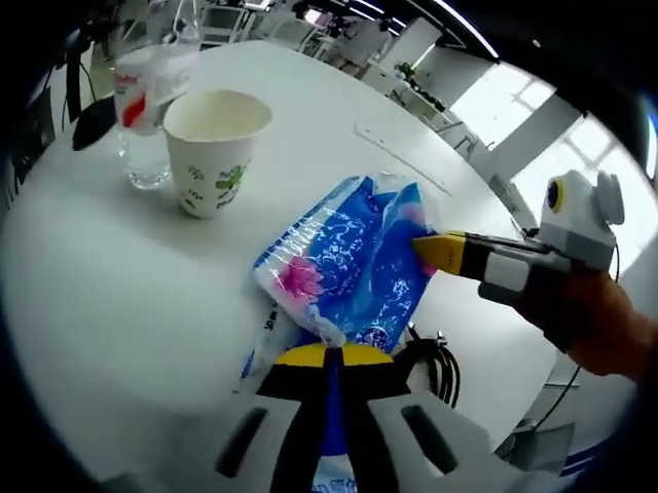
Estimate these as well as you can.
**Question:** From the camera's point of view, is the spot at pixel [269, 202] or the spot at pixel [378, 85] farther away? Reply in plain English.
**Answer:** The spot at pixel [378, 85].

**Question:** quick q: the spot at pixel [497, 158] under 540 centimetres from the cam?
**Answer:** yep

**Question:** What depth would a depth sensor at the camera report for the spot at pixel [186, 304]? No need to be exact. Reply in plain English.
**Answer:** It's roughly 12 centimetres from the lens.

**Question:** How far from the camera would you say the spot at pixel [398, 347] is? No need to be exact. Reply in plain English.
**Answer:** The spot at pixel [398, 347] sits about 17 centimetres away.

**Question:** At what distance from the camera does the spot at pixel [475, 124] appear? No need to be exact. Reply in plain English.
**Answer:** Depth: 278 centimetres.

